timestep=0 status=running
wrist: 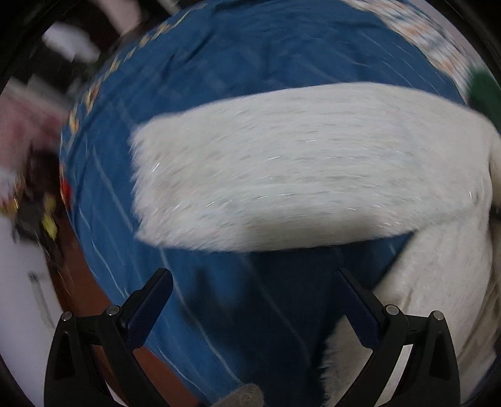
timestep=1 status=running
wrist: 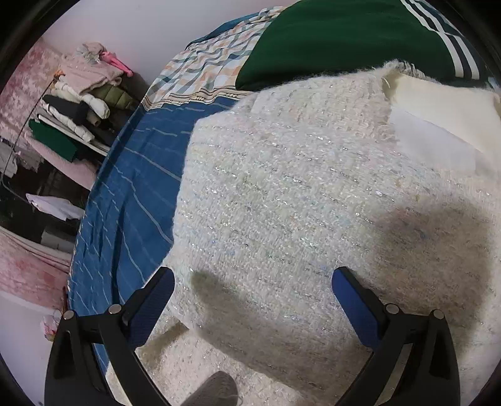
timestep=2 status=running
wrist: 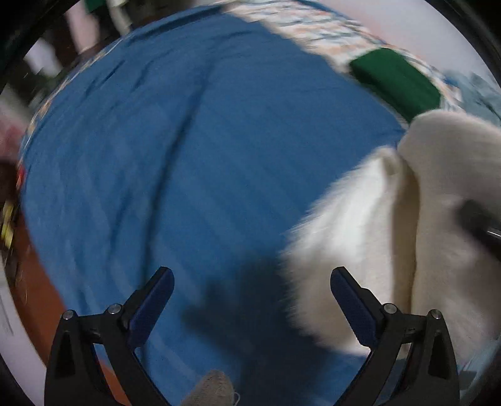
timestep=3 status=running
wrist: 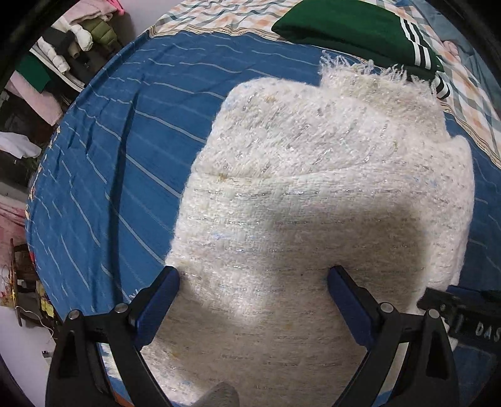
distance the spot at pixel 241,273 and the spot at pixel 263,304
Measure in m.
around 0.025 m
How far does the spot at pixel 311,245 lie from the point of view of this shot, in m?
around 0.118 m
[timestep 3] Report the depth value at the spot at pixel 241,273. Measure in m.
around 0.123 m
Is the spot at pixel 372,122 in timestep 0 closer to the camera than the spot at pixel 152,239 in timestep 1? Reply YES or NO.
YES
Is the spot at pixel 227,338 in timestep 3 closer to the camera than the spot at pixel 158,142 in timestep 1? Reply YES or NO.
YES
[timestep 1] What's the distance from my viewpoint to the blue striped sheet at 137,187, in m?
around 0.293 m
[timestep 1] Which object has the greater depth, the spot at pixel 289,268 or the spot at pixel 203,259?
the spot at pixel 203,259
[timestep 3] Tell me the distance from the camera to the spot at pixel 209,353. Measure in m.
around 0.109 m
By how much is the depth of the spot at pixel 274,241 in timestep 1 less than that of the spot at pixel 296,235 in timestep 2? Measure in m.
0.071 m
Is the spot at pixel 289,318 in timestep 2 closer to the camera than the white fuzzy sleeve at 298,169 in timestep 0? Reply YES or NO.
NO
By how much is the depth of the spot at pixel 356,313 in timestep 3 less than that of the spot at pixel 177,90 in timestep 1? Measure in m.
0.352 m
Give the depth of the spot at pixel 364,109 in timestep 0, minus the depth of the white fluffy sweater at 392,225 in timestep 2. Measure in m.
-0.063 m
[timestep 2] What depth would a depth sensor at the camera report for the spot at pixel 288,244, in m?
around 0.188 m
